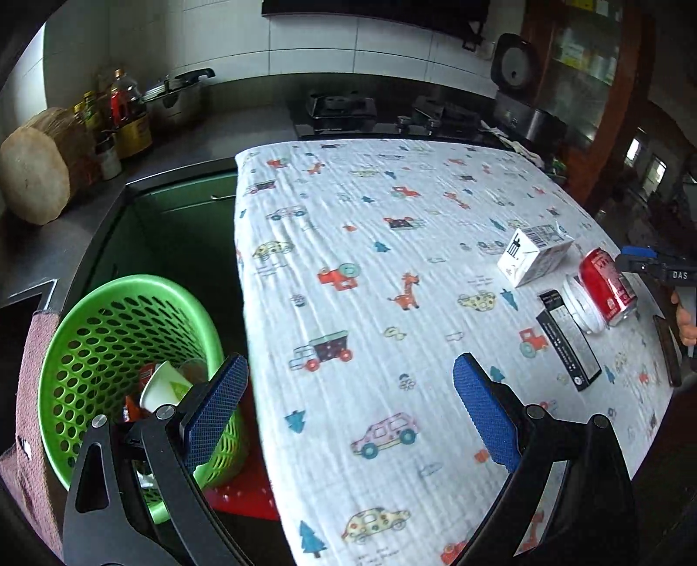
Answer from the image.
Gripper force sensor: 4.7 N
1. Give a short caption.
Gripper over a kitchen table with patterned cloth
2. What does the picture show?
A gripper's two blue-padded jaws are in front of a cloth-covered surface in a kitchen, with a green basket on the left and a red can, a white box and other items on the right.
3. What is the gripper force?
The gripper force reads 4.7 N.
4. What's the z-distance of the paper cup @ (164, 390) from the camera (metres)?
0.221 metres
5. What is the distance between the camera and the point @ (519, 105) (metres)?
0.712 metres
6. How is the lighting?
Dim and uneven, with dark edges
7. Is the separation between point (469, 240) and the camera under 0.15 metres?
no
